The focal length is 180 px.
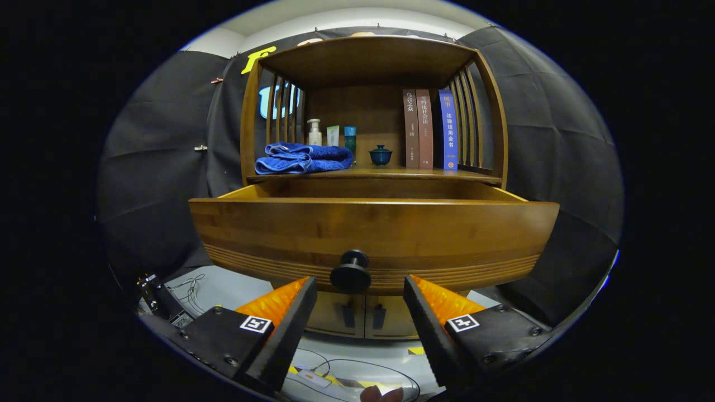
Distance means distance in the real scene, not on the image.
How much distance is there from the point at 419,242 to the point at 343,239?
0.072 metres

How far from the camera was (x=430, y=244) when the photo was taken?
16.5 centimetres

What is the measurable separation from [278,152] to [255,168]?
0.221 ft

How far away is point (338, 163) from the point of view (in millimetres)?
394

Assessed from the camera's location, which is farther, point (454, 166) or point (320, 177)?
point (454, 166)

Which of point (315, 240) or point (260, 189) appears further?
point (260, 189)

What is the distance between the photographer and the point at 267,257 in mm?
191

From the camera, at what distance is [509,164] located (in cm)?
64.6

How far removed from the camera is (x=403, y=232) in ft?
0.535

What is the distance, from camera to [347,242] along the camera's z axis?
172 mm

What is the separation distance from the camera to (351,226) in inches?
6.53

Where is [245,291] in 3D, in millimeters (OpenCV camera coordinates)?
(-526, 430, 618)

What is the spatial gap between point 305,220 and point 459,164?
47.7cm

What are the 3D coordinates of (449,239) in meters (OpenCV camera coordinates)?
(0.085, 0.035, 0.162)

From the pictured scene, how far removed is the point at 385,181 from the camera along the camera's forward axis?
1.193ft

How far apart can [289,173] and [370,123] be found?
0.403 metres

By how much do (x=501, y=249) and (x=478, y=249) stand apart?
3.6 cm

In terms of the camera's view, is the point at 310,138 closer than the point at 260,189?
No

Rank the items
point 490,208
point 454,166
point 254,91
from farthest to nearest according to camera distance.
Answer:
point 454,166 → point 254,91 → point 490,208

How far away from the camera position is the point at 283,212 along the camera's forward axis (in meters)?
0.169

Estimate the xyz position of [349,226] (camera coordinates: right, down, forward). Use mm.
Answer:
(-11, 19, 166)

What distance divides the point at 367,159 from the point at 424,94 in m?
0.327

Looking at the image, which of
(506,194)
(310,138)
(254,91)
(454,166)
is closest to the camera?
(506,194)
